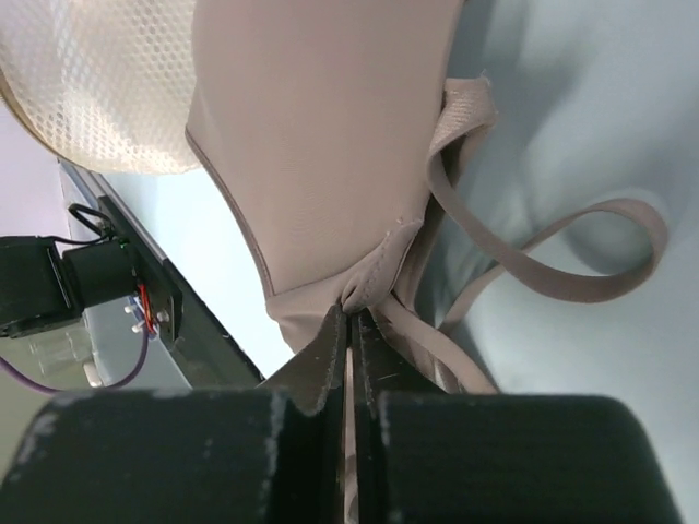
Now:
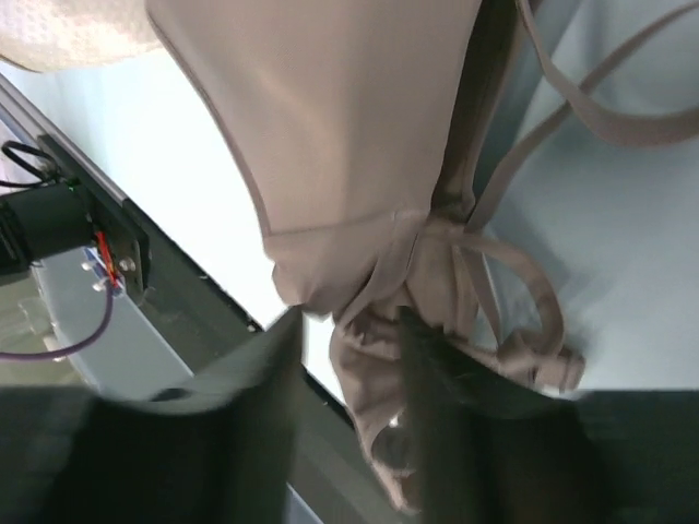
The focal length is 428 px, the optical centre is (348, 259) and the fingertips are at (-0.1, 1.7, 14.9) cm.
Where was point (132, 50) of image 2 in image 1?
[175, 170]
